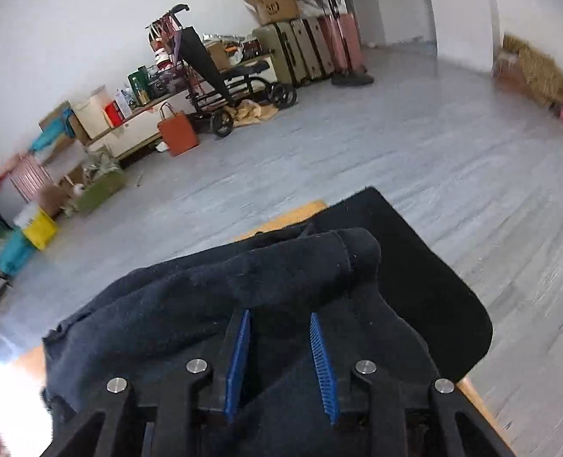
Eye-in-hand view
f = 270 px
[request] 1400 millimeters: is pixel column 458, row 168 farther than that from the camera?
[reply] No
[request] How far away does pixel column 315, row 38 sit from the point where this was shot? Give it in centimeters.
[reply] About 185.6 centimeters
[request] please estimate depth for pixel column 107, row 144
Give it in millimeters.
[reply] About 1652 millimeters
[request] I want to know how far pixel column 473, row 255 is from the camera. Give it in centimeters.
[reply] About 68.1 centimeters
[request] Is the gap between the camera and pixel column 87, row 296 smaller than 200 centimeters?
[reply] Yes
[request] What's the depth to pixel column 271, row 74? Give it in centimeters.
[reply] About 175.4 centimeters
